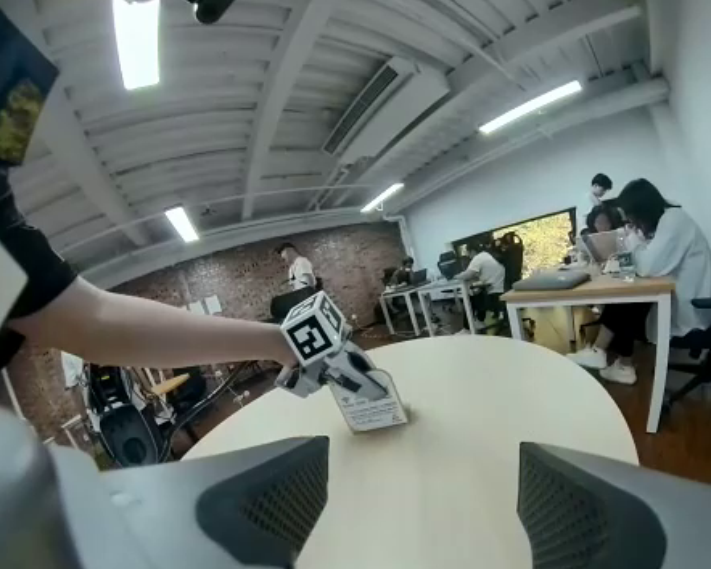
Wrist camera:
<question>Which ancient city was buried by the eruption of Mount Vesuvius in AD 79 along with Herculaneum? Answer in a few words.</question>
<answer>The Roman city of Pompeii</answer>
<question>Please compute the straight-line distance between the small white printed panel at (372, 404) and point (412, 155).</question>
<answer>~433 cm</answer>
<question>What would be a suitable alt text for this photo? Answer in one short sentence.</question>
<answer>An arm with a marker cube at its wrist reaches across a round table in an office where people sit working at desks.</answer>
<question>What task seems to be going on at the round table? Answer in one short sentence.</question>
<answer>Someone is placing or picking up a small printed sign on the table.</answer>
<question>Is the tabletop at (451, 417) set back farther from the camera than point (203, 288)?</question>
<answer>No</answer>
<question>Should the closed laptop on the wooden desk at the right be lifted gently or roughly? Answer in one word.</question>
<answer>Gently</answer>
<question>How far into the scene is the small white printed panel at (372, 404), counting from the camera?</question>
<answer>Estimated at 38 cm.</answer>
